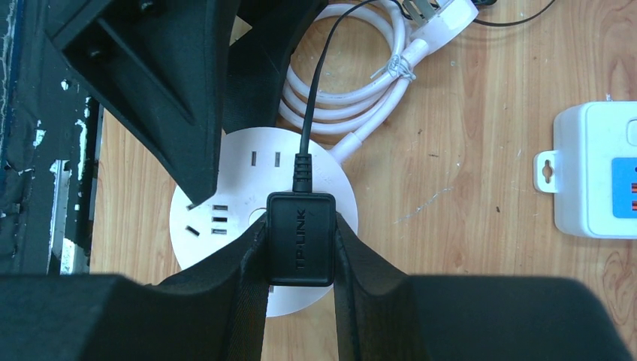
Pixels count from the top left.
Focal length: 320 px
Along the viewing direction, how far away is the white adapter at column 597, row 169? [cm]
=> 18.2 centimeters.
How far from the camera would you say the black plug at column 300, row 237 is? [cm]
=> 11.9 centimeters.
Quick one: depth of the point at column 14, row 224? [cm]
=> 24.0 centimeters.
